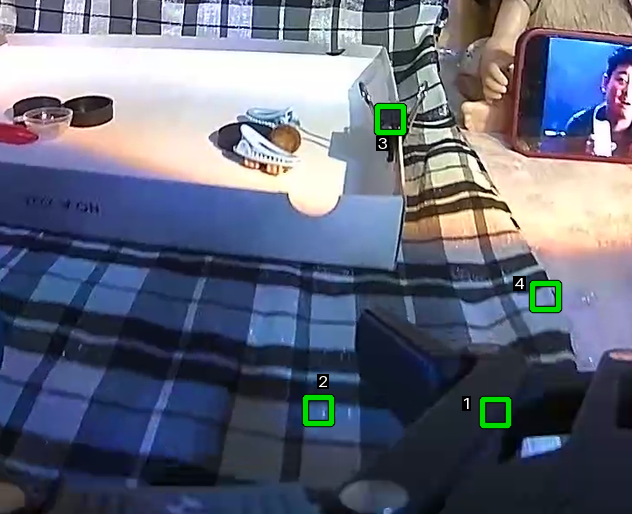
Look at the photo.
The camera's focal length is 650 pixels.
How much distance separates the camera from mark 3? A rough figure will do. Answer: Maybe 34 cm.
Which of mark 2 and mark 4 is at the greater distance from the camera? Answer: Mark 4 lies farther out.
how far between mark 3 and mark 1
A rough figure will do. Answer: Straight line: 28 cm.
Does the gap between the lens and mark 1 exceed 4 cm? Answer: Yes.
